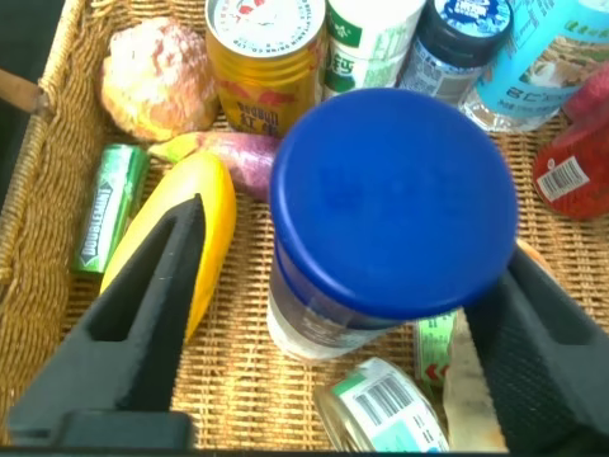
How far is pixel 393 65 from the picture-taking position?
253 millimetres

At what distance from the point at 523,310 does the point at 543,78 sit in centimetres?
21.7

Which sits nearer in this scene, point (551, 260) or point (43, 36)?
point (551, 260)

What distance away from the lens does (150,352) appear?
0.262ft

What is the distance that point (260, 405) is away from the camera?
0.764 ft

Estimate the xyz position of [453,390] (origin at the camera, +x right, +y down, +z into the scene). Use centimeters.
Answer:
(6.4, 6.9, 17.7)

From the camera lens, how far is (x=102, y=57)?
0.886ft

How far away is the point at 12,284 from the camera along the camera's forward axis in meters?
0.198

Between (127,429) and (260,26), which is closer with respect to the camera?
(127,429)

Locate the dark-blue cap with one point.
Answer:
[392, 201]

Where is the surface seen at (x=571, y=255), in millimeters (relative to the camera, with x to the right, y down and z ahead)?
(174, 18, 272)

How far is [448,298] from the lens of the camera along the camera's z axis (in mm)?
73

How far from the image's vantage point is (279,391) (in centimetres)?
23.6

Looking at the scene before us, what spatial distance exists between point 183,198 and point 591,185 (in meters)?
0.238

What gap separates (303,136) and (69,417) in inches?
2.55

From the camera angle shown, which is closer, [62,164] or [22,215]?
[22,215]

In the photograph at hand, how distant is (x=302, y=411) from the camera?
23.3 cm

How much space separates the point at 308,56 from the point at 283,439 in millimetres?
207
